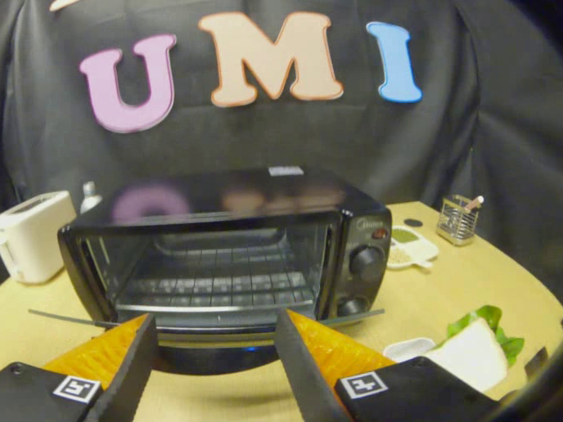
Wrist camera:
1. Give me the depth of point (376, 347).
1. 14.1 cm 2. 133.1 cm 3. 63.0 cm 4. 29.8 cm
4.
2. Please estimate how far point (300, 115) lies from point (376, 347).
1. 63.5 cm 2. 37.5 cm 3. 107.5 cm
1.
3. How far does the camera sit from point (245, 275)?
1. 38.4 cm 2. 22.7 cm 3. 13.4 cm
1.
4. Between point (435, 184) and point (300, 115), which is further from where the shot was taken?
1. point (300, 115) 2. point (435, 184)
2.
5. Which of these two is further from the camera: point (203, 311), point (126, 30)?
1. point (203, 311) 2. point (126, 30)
2.
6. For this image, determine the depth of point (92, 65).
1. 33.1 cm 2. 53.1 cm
2.
